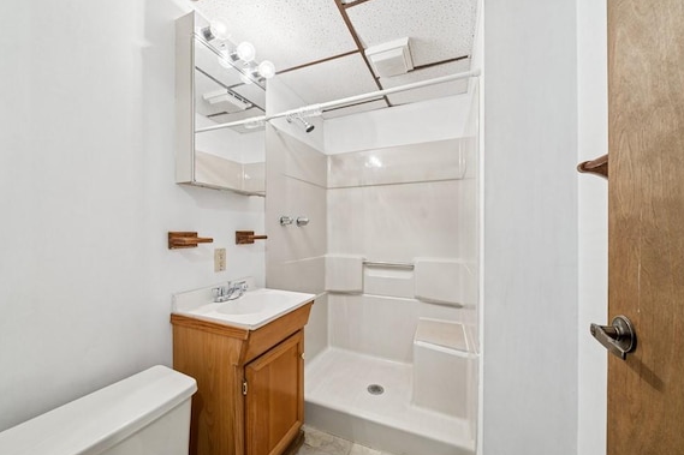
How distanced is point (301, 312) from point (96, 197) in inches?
39.1

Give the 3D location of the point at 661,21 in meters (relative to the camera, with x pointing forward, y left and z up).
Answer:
(0.46, -0.52, 0.34)

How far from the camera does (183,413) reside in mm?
865

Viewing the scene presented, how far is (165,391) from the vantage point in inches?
33.0

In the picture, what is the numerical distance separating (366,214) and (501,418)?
1644 mm

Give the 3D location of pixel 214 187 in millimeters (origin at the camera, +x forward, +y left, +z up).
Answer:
(1290, 643, 195)

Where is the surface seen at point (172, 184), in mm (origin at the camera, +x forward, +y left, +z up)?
(1175, 782, 196)

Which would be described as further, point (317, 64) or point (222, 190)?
point (317, 64)

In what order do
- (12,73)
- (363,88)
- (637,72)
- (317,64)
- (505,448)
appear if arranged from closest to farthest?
1. (637,72)
2. (12,73)
3. (505,448)
4. (317,64)
5. (363,88)

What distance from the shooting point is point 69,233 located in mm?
841

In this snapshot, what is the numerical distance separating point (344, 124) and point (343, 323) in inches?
72.4

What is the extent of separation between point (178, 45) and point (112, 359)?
137 cm

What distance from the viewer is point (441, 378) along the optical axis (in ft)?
5.23

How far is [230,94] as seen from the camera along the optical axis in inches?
55.9

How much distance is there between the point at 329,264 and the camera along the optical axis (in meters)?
2.41

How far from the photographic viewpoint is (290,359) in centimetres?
134

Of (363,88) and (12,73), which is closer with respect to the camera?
(12,73)

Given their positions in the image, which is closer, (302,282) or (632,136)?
(632,136)

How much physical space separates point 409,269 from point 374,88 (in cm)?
147

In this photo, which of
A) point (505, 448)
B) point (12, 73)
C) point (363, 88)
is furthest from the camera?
point (363, 88)

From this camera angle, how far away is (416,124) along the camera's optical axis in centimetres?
224

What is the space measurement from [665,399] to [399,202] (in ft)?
6.25

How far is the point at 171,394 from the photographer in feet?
2.71
